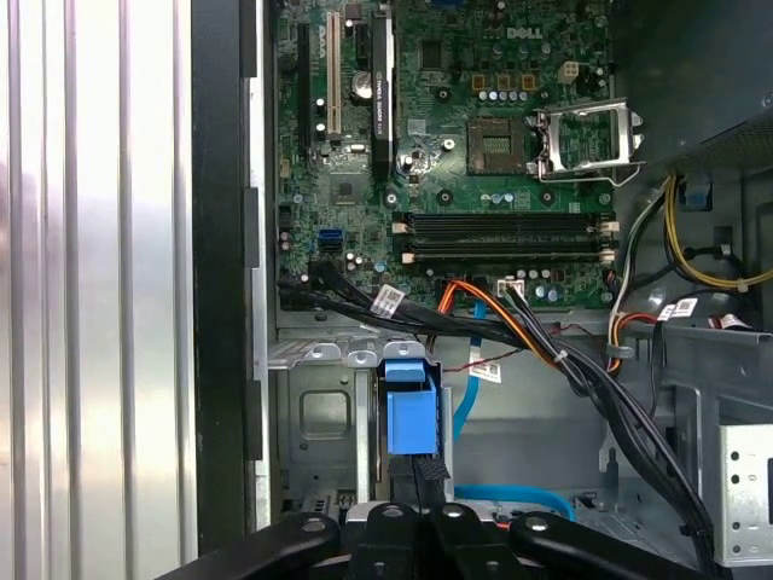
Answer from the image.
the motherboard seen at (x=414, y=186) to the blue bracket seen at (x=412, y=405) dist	18.9 centimetres.
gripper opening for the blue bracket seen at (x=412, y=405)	2.2 centimetres.
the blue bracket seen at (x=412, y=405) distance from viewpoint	20.3 centimetres.
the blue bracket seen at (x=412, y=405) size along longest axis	4.0 centimetres.
